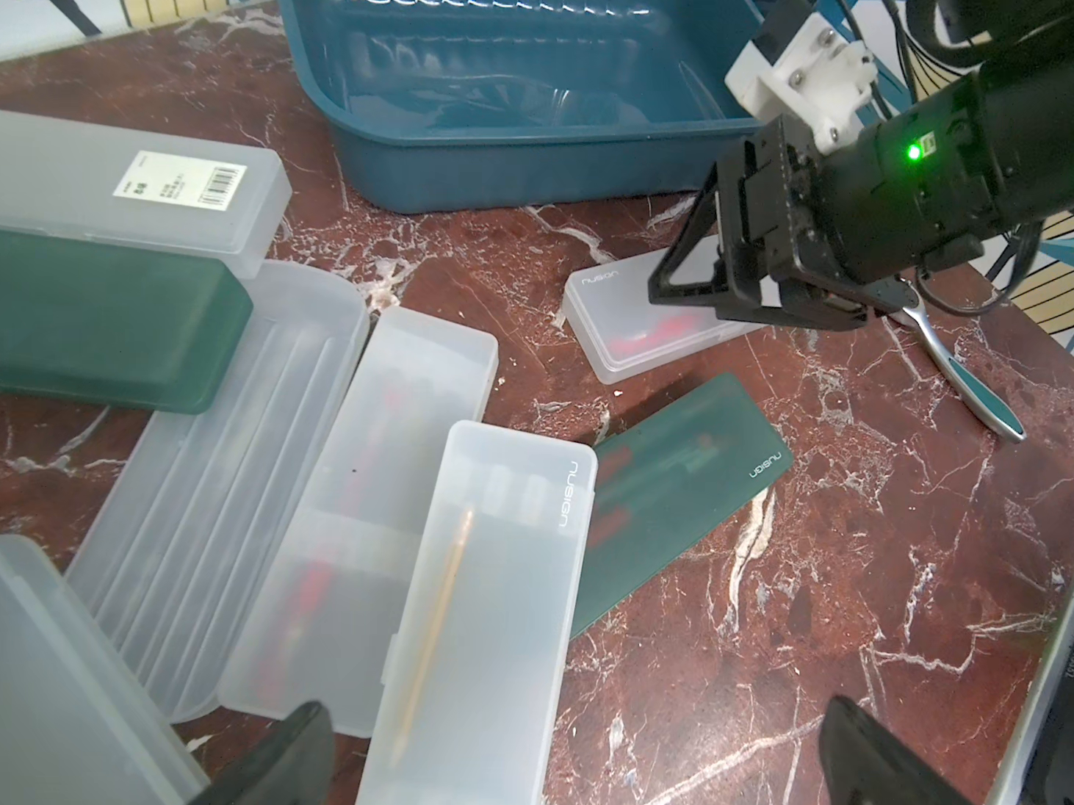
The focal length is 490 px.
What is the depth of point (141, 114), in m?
0.325
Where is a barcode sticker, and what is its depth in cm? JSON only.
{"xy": [167, 178], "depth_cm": 26.1}
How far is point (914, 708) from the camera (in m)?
0.284
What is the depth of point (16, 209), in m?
0.243
